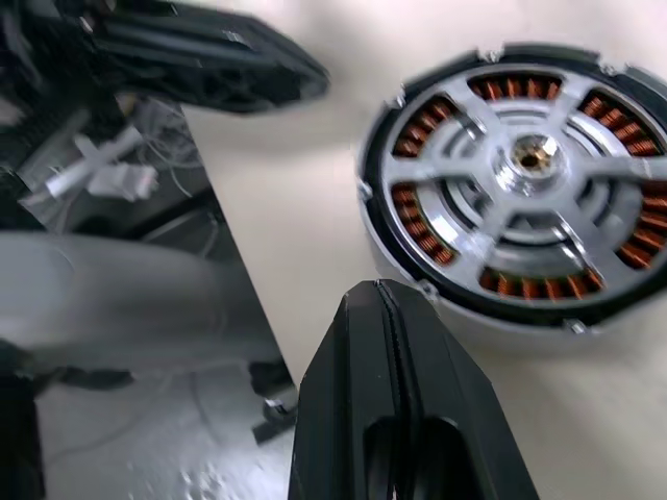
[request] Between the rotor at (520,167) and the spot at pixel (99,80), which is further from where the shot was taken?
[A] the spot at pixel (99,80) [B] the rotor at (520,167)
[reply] [A]
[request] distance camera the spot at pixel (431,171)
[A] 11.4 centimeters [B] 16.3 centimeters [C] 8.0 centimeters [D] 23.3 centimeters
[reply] [A]
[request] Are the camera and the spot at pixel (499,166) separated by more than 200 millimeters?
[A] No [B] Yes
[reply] [A]
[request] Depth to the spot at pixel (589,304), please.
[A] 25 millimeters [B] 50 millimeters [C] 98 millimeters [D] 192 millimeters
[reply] [C]
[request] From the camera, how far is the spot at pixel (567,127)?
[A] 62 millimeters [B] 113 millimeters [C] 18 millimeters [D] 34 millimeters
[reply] [B]
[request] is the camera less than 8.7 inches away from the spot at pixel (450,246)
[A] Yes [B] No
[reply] [A]
